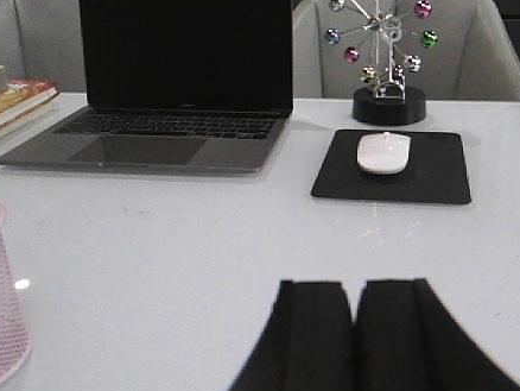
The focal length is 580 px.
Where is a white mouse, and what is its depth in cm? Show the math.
Pixel: (384, 152)
Endpoints: (357, 153), (407, 153)
Size in the image = 407 - 357 = 50 px
Physical size: about 5.5 cm
Depth = focal length * physical size / size in the image = 580 * 5.5 / 50 = 63.8 cm
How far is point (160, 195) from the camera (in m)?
0.60
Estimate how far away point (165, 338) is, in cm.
40.0
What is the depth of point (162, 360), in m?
0.38
